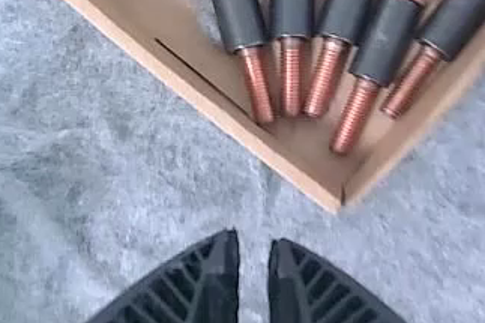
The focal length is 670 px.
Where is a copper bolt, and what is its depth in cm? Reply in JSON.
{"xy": [364, 93], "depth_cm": 26.9}
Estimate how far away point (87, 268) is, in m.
0.287
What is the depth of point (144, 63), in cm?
24.3
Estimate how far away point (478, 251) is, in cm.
27.9
